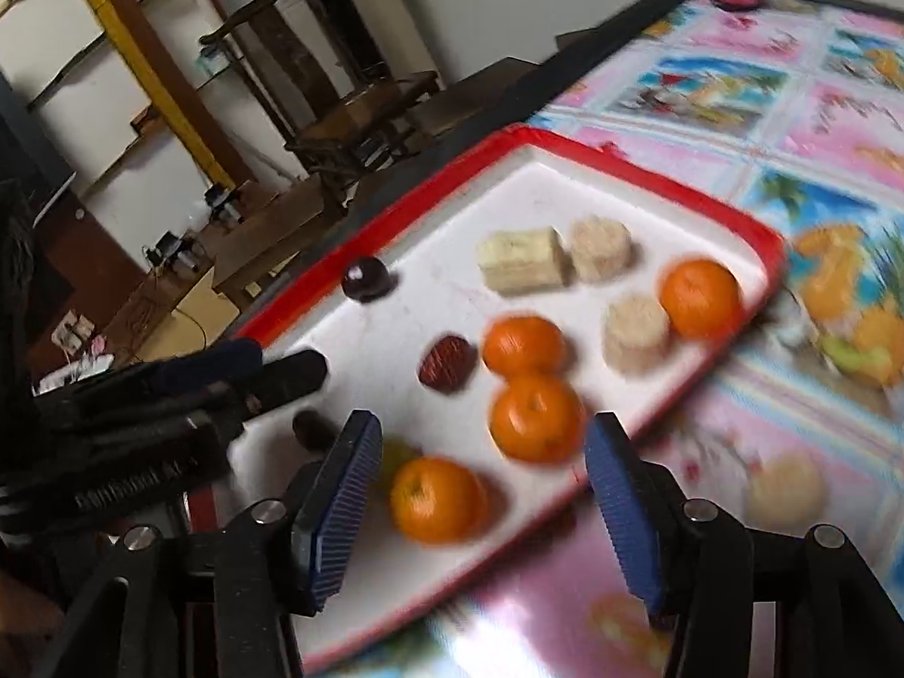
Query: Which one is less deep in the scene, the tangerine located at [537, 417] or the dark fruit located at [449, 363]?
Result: The tangerine is nearer the lens.
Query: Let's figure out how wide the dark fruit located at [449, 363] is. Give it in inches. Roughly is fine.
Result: About 1 in across.
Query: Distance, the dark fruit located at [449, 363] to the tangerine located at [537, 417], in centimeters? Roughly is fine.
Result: I'd say 6 cm.
